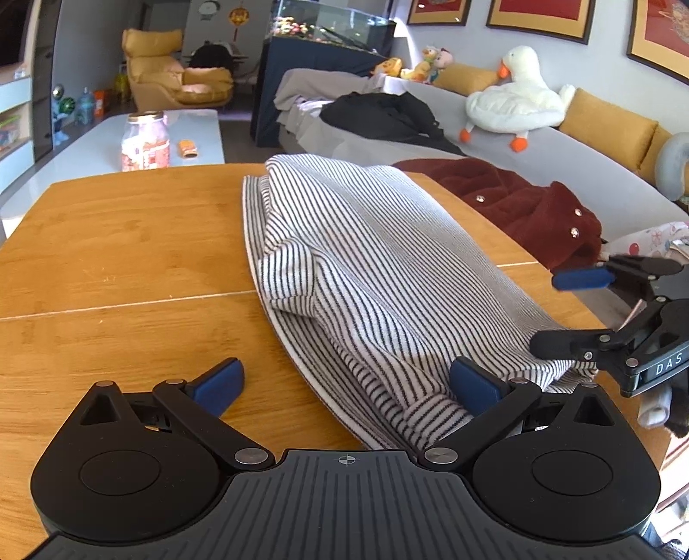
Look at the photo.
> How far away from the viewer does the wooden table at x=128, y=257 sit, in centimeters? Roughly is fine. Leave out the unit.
21
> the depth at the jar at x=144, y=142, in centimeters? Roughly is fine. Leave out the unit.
54
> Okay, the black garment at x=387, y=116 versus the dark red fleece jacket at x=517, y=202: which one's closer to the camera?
dark red fleece jacket
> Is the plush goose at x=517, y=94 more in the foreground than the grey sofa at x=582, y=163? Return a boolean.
false
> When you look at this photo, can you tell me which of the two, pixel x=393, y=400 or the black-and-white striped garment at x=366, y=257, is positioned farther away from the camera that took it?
black-and-white striped garment at x=366, y=257
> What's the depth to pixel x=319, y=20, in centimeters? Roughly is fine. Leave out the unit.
184
